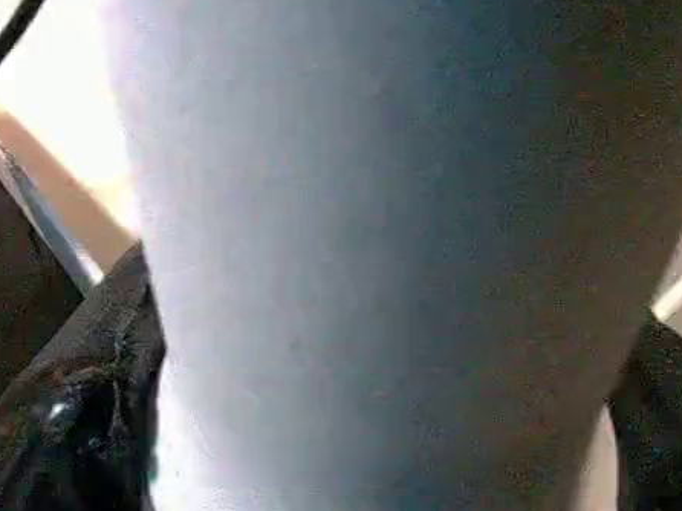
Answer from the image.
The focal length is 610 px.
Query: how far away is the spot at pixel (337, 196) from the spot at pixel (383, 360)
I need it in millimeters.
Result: 17mm
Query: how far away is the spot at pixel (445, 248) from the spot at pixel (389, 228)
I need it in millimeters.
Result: 5mm
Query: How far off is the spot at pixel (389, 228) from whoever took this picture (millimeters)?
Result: 48mm
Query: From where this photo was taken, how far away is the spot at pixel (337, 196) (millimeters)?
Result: 47mm
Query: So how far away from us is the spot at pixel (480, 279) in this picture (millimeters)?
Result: 51mm
